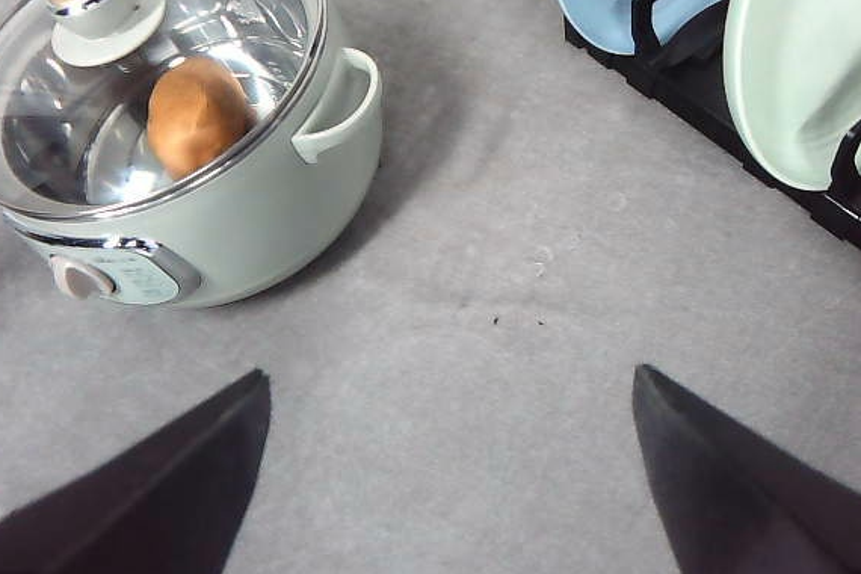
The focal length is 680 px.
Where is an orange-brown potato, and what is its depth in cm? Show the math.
Location: (198, 100)
Edge pixels: (149, 142), (237, 84)
Apparent size = √((237 - 149)² + (142 - 84)²) = 105 px
Real size ≈ 7.3 cm
Distance from the camera = focal length × real size / apparent size = 680 × 7.3 / 105 = 47.3 cm
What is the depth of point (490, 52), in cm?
56.2
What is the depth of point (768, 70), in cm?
38.8
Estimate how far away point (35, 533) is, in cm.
7.3
